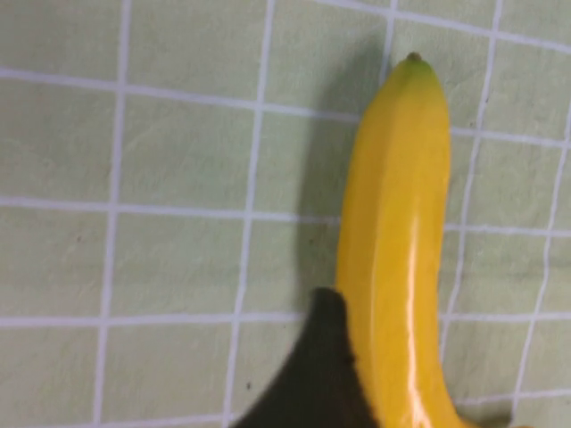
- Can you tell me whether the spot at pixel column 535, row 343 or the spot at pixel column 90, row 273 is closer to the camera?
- the spot at pixel column 90, row 273
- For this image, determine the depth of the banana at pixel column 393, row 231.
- ~186 mm
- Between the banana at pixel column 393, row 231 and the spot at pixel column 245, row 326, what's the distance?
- ~70 mm
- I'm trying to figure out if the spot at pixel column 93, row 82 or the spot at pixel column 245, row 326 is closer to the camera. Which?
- the spot at pixel column 93, row 82
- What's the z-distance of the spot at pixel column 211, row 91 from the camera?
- ~196 mm
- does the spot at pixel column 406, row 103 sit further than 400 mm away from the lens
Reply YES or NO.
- NO
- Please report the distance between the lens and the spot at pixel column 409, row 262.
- ~186 mm
